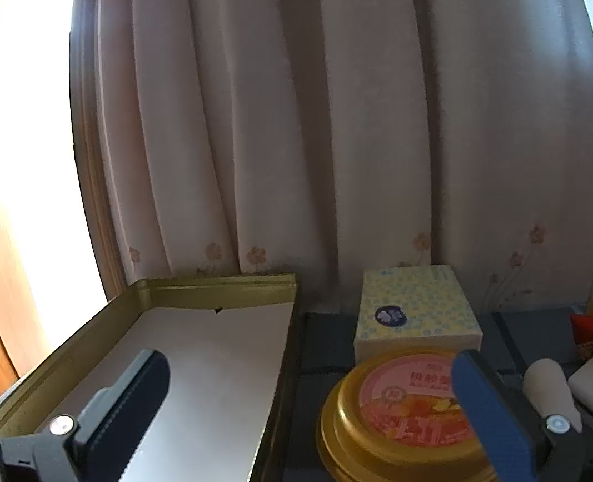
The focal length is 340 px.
Please report the distance between the lens and the open gold tin seen at 207,287.
0.361m
What's the camera's distance to the surface at 505,471?
0.059m
What's nearer the camera in this picture, the surface at 189,162 or the surface at 391,19?
The surface at 391,19
Find the distance between the surface at 333,154 and the camera.
0.306m
Hey, which is nearer the camera, the surface at 403,256 or the surface at 172,403?
The surface at 172,403
Where along the depth axis is the surface at 491,354, counting from the camera?
0.250m
